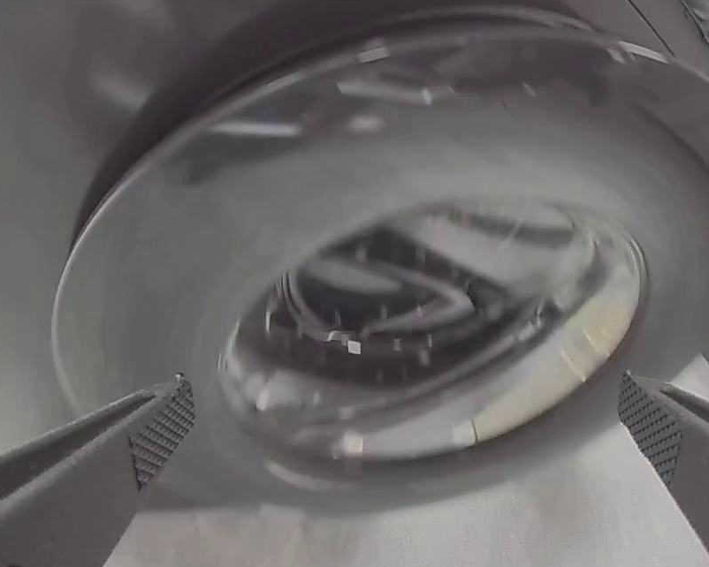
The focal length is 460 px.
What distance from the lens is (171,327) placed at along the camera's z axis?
0.220 m

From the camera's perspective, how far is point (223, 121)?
0.145m

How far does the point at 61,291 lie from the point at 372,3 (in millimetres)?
184

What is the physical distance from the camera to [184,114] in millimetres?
179

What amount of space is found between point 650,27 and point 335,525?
2.402ft

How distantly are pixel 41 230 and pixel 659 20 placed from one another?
348mm

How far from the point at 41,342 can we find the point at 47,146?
14.3 cm

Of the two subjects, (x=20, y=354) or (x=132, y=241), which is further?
(x=20, y=354)

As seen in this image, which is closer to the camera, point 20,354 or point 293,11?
point 293,11

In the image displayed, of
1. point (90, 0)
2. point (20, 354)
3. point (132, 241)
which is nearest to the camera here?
point (90, 0)

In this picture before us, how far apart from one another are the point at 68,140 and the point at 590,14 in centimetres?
25.5

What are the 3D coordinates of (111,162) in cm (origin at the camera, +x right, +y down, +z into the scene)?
(-10.7, -4.8, 18.3)

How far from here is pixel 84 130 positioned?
6.63 inches

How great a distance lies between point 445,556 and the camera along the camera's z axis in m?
0.730

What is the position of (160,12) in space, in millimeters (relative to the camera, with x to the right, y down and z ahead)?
(-74, -94, 141)

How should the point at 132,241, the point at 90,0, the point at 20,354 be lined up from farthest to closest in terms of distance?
the point at 20,354 > the point at 132,241 > the point at 90,0

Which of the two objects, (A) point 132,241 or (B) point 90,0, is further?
(A) point 132,241

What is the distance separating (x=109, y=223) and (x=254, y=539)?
22.97 inches

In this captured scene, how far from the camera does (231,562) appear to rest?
576 mm

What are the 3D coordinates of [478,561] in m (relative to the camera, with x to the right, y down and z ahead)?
(0.198, 0.490, 0.748)

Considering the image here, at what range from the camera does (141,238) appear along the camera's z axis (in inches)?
6.96

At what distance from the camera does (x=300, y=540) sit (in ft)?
2.118

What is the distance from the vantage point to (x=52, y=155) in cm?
17.2
